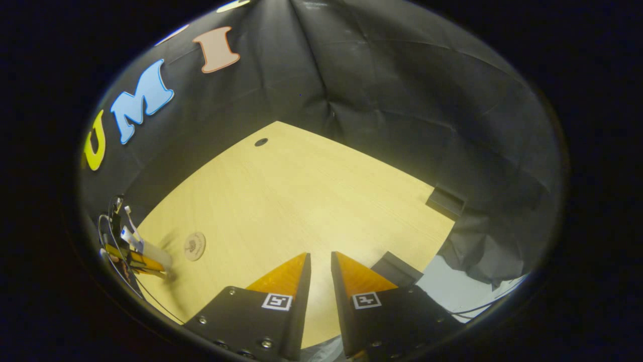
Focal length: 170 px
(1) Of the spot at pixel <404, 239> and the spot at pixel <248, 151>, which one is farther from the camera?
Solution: That would be the spot at pixel <248, 151>.
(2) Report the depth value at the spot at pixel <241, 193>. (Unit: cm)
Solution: 40.1 centimeters, roughly.
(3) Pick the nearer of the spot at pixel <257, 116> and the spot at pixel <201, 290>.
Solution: The spot at pixel <201, 290>, by the look of it.
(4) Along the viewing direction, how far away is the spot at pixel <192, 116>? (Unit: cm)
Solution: Depth: 44.4 centimeters.
